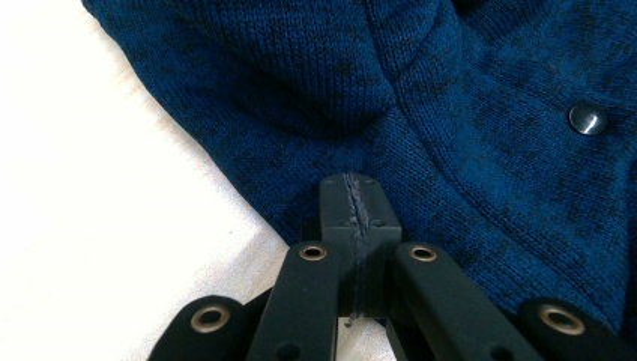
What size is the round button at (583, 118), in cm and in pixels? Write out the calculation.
Physical size ≈ 1.4 cm
Endpoints: (570, 118), (606, 118)
Size in the image = 606 - 570 = 36 px
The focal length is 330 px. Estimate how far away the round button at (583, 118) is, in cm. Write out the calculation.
Depth = focal length * physical size / size in the image = 330 * 1.4 / 36 = 12.8 cm
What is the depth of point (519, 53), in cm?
13.5
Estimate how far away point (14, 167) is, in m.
0.118
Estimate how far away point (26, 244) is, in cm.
11.0
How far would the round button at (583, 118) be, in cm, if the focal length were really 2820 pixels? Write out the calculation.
Depth = focal length * physical size / size in the image = 2820 * 1.4 / 36 = 109.7 cm
